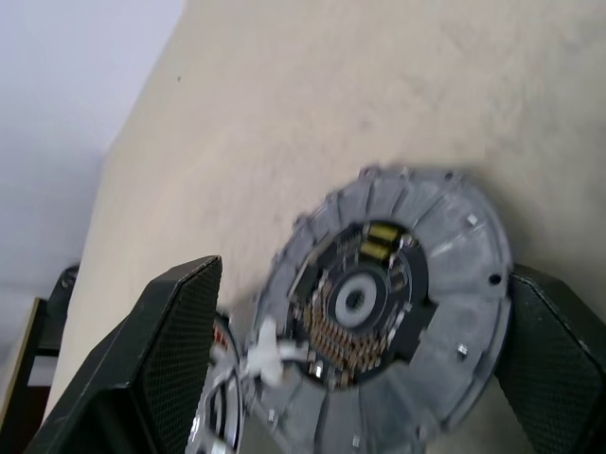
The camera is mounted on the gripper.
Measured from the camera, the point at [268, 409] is 11.3 cm away.
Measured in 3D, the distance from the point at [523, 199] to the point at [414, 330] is 5.2 cm.
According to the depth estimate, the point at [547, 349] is 7.0 cm from the camera.
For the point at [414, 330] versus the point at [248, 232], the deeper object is the point at [248, 232].
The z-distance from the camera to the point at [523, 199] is 10.7 cm.
